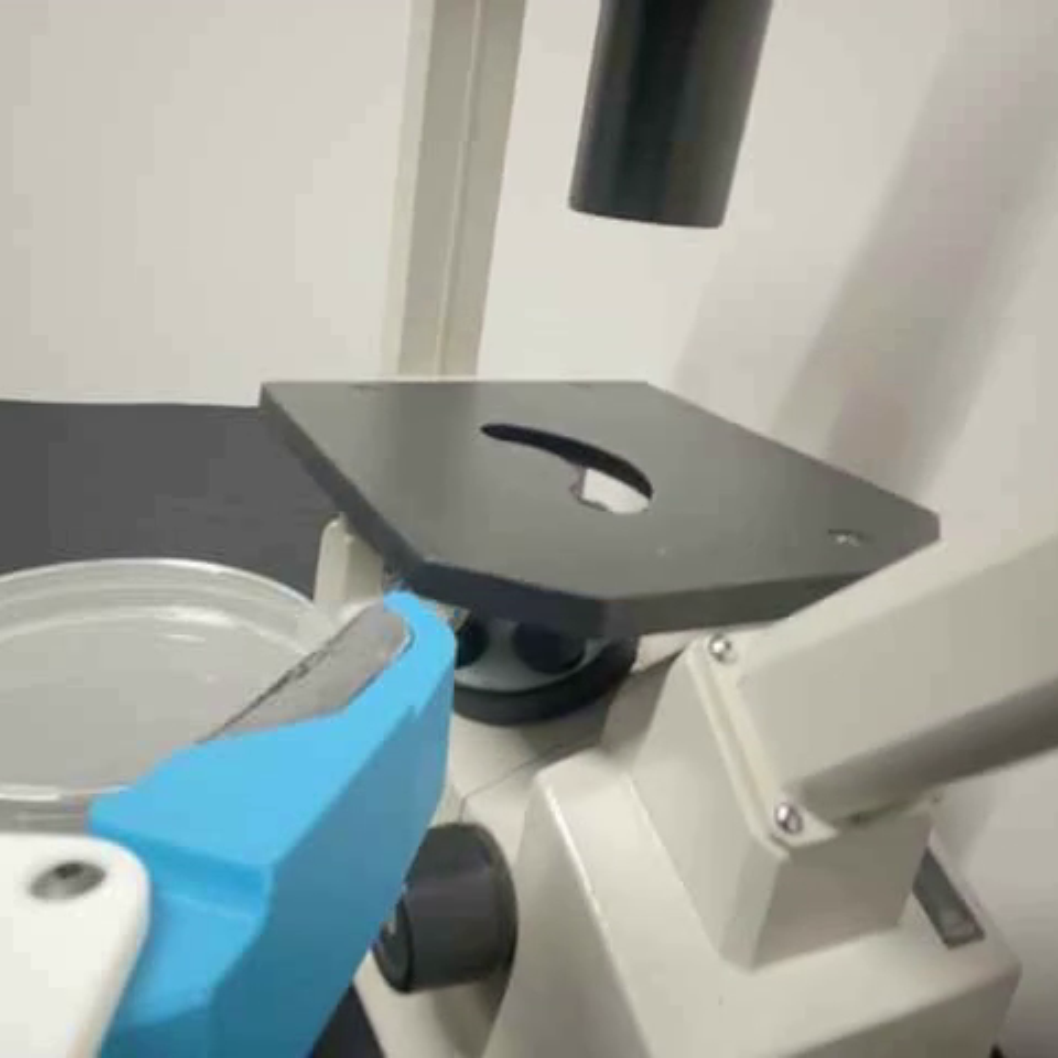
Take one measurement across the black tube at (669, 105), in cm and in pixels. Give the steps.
True size ≈ 4.8 cm
Edges: (588, 93), (746, 118)
Size in pixels = √((746 − 588)² + (118 − 93)²) = 160 px
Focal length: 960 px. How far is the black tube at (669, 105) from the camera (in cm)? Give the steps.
Distance from the camera = focal length × true size ÷ size in pixels = 960 × 4.8 ÷ 160 = 28.8 cm
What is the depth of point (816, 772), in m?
0.222
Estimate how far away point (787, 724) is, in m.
0.229
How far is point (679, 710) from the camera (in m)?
0.257
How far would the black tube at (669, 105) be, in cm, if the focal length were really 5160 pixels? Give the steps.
Distance from the camera = focal length × true size ÷ size in pixels = 5160 × 4.8 ÷ 160 = 154.8 cm
